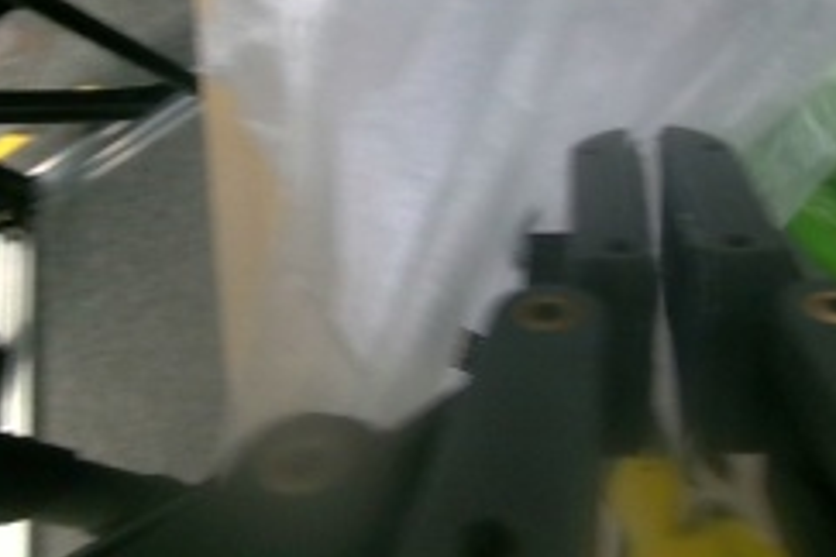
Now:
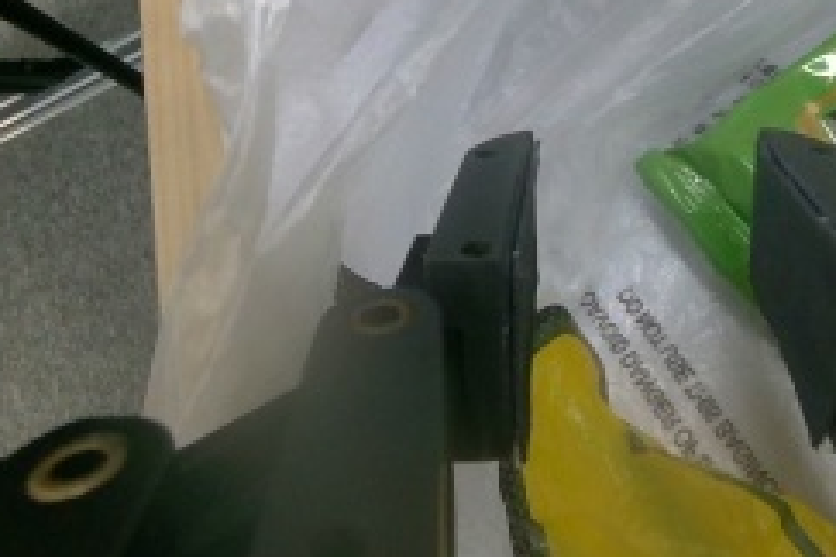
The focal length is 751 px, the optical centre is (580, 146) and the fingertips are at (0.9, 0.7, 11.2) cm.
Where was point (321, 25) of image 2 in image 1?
[372, 32]
